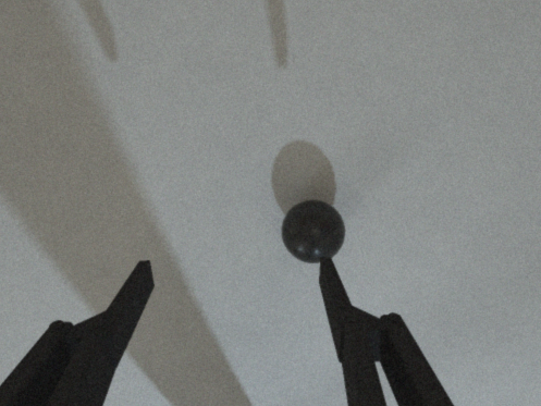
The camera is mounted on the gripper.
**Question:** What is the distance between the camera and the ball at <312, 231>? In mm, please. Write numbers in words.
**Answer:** two hundred twelve millimetres

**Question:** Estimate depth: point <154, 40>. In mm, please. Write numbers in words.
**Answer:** two hundred two millimetres

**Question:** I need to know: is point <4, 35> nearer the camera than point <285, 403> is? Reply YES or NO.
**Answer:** YES

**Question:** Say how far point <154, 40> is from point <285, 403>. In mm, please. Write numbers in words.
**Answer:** three hundred forty millimetres

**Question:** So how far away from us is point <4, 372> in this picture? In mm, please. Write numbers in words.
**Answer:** three hundred thirty-two millimetres

